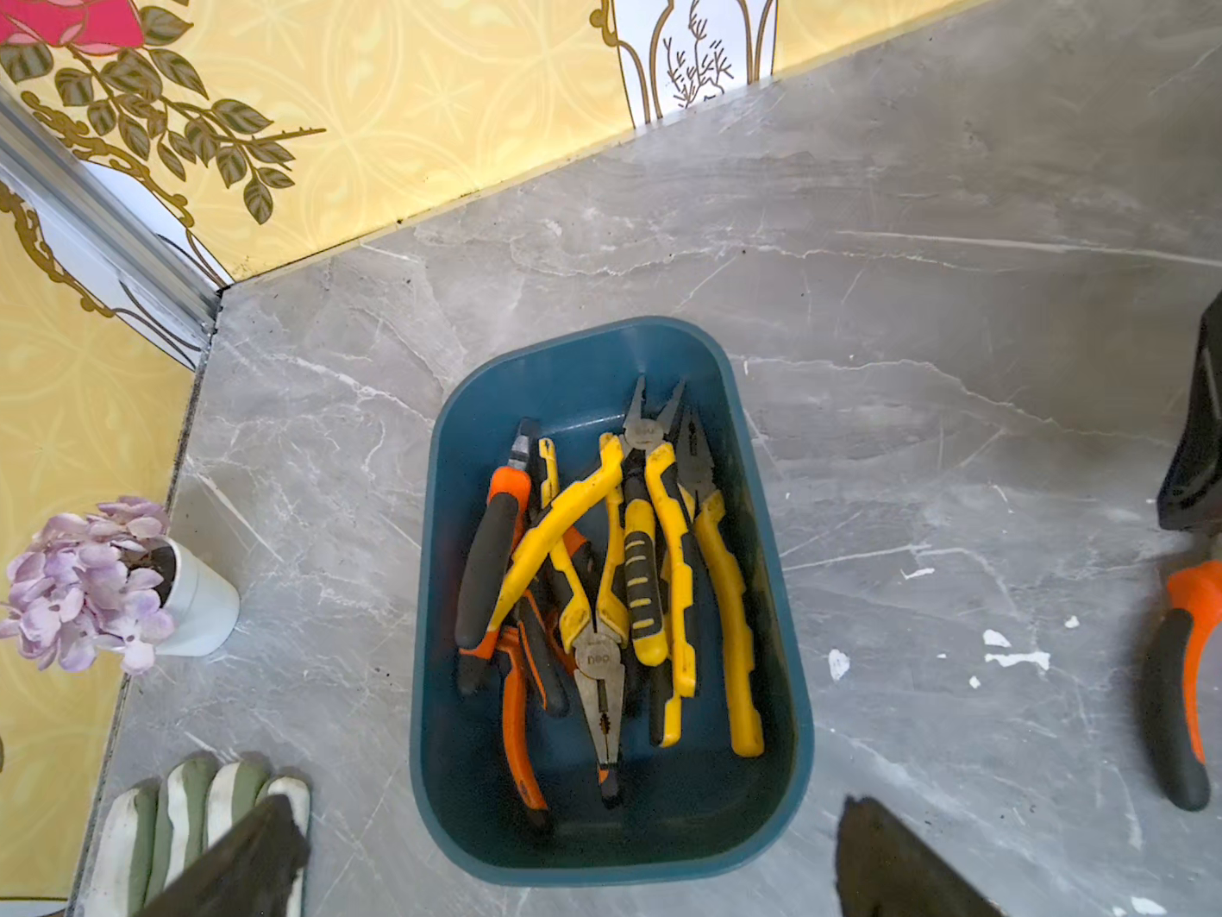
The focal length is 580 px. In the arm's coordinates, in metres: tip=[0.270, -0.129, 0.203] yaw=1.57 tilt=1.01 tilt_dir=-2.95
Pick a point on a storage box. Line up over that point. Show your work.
Storage box: pixel (437, 555)
Where the gripper would land: (671, 839)
Gap right in the picture ≈ -0.104 m
Gap up in the picture ≈ 0.119 m
Picture right, in the arm's axes = (cos(yaw), sin(yaw)) = (cos(1.57), sin(1.57)) = (0.001, 1.000)
Picture up, in the arm's axes = (-sin(yaw), cos(yaw)) = (-1.000, 0.001)
Move = gap right × picture right + gap up × picture up = -0.104 × (0.001, 1.000) + 0.119 × (-1.000, 0.001) = (-0.119, -0.104) m
Target = tip + move = (0.270, -0.129) + (-0.119, -0.104) = (0.151, -0.233) m
Length of the move = √((-0.119)² + (-0.104)²) = 0.158 m
Lined up before the move (within 0.02 m)? 0.158 ≥ 0.02, so no
